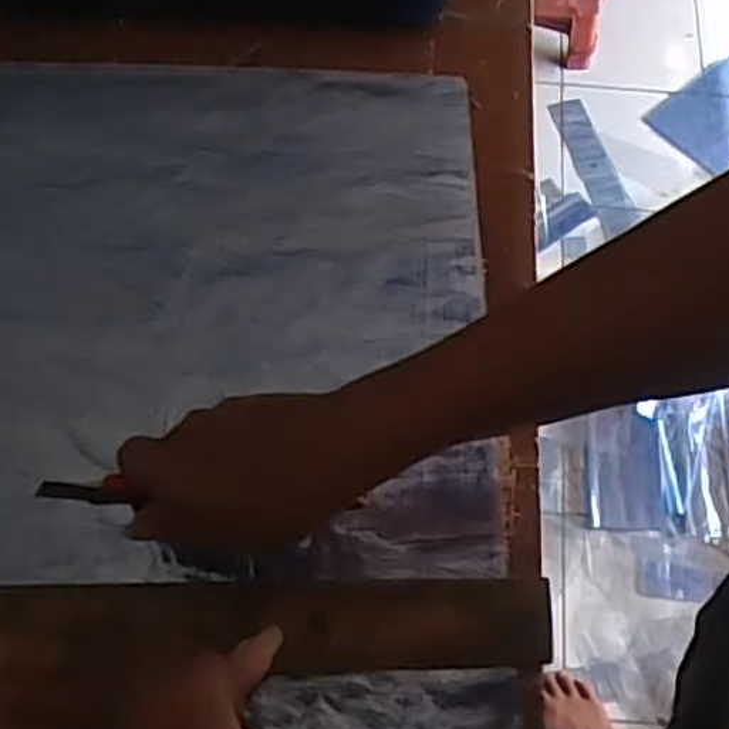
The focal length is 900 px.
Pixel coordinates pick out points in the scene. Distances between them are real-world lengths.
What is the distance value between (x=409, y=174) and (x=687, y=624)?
102.9cm

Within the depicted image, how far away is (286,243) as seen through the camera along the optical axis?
0.616 meters

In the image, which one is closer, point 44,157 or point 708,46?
point 44,157

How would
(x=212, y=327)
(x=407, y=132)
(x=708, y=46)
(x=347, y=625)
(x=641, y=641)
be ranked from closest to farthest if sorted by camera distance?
1. (x=347, y=625)
2. (x=212, y=327)
3. (x=407, y=132)
4. (x=641, y=641)
5. (x=708, y=46)

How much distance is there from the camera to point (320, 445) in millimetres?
428

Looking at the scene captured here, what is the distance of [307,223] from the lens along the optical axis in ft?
2.038

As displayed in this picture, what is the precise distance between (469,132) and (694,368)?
33.3 cm

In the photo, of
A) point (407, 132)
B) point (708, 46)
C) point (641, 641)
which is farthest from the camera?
point (708, 46)

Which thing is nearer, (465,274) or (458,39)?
(465,274)

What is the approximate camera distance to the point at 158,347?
1.906 feet

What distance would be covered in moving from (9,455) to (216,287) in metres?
0.161

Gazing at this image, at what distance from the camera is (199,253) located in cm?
61.1

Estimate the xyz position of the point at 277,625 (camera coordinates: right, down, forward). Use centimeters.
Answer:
(-4.8, 14.5, 51.2)

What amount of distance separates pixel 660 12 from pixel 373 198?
1606 millimetres

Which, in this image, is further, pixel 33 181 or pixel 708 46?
pixel 708 46

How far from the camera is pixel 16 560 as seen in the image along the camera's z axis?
527mm

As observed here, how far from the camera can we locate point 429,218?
0.633 meters

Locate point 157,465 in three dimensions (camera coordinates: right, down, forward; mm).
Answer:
(-103, 50, 462)

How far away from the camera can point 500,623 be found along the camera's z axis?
0.528m

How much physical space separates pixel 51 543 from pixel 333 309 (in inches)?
8.64

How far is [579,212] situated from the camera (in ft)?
5.636

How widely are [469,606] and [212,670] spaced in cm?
18.4

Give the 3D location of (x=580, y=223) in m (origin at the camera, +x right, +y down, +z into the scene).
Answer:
(0.422, -0.275, 1.715)
